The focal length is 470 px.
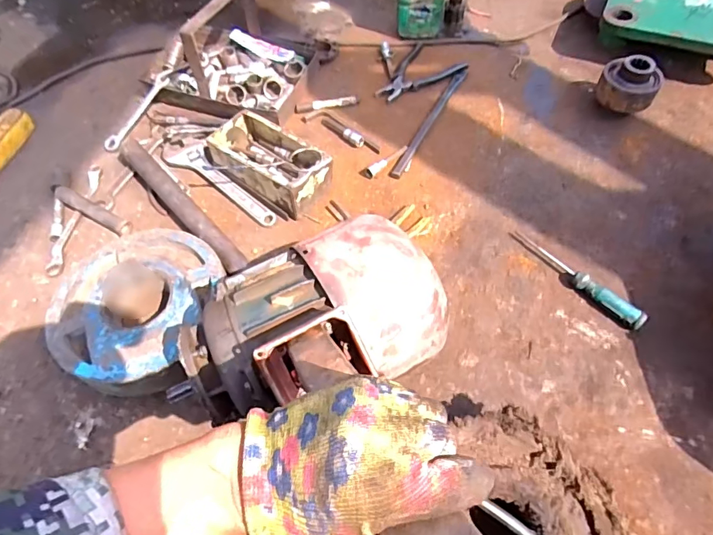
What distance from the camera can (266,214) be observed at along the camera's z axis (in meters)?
0.794

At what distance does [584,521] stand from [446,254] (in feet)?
1.313

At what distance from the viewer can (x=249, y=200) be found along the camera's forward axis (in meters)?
0.814

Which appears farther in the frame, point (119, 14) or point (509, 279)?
point (119, 14)

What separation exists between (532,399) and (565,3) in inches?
37.94

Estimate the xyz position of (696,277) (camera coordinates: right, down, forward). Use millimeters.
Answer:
(520, 16, 714)

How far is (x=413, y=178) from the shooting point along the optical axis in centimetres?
83.2

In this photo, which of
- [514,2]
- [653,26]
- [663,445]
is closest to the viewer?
[663,445]

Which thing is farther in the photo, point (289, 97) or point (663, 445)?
point (289, 97)

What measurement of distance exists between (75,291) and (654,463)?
813mm

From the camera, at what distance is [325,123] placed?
0.916 metres

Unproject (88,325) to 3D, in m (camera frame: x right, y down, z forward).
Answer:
(-0.363, 0.079, 0.632)

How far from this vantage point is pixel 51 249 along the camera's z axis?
0.775 metres

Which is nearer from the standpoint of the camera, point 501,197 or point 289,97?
point 501,197

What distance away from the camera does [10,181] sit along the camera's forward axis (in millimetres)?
850

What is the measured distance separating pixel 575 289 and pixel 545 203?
175 millimetres

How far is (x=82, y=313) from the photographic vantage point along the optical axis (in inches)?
25.41

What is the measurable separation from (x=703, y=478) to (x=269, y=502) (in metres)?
0.566

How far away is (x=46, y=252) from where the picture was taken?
77.4 cm

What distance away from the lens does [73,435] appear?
24.15 inches

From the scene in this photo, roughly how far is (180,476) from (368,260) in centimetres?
29.7

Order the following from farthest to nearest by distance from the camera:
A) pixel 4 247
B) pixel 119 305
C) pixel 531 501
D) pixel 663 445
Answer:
pixel 4 247 → pixel 119 305 → pixel 663 445 → pixel 531 501

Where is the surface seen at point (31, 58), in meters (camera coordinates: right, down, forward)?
(-0.732, -0.471, 1.051)
